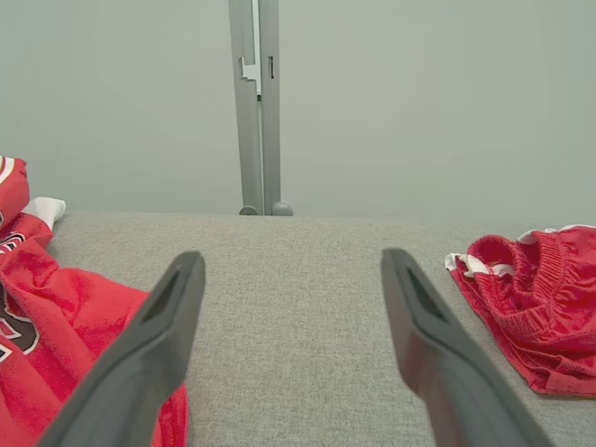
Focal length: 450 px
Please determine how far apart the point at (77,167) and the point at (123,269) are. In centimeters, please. ~54.2 centimeters.
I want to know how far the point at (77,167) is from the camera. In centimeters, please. ~82.7 centimeters.
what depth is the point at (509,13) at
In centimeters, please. ~69.0 centimeters.
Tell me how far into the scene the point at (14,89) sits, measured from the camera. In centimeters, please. ~76.7 centimeters.
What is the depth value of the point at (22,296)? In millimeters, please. ~285 millimeters.
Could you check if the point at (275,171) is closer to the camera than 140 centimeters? Yes.
